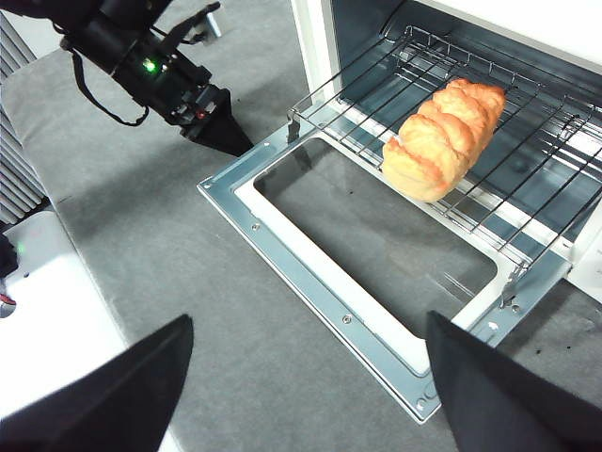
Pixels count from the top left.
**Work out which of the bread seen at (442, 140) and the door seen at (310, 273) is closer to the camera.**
the bread

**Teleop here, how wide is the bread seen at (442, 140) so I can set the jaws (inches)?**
2.3 inches

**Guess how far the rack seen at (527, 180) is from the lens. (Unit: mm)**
385 millimeters

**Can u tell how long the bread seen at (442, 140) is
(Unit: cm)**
10.2 centimeters

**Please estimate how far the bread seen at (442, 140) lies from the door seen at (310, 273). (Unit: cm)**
15.6 centimeters

